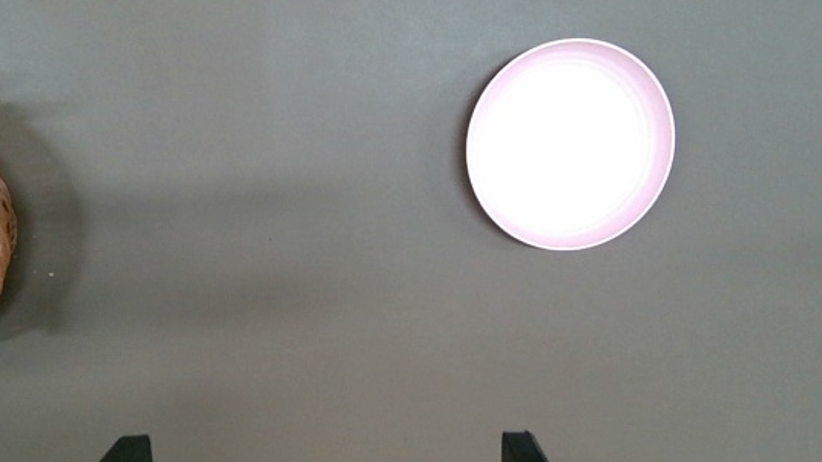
<question>Should the pink plate @ [571, 146] be slid right or left to be centred horizontally, assuming the camera doesn't move?</question>
<answer>left</answer>
<question>is the pink plate @ [571, 146] less than 400 mm across</question>
<answer>yes</answer>
